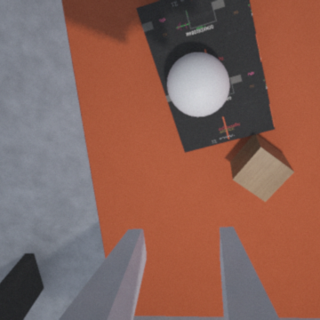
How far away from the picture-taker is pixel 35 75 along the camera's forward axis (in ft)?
3.883

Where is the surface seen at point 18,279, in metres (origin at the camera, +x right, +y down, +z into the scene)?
(-0.621, 0.537, 1.432)

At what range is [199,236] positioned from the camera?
0.446 meters

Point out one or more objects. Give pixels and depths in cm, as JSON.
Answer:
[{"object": "book", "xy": [223, 41], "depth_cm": 31.8}, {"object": "cube", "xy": [260, 168], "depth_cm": 32.9}, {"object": "ball", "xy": [198, 84], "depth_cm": 27.7}]

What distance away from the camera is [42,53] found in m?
1.146

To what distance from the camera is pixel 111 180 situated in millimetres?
430

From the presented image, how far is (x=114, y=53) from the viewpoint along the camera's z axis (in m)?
0.358

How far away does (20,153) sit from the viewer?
4.370 feet

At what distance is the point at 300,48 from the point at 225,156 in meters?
0.161

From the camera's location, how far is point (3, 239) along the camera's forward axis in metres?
1.543

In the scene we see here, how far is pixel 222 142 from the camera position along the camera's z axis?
36.5cm

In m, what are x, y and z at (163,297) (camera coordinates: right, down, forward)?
(0.008, 0.237, 0.508)

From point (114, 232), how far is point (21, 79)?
0.951 meters

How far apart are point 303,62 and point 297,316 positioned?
17.00 inches
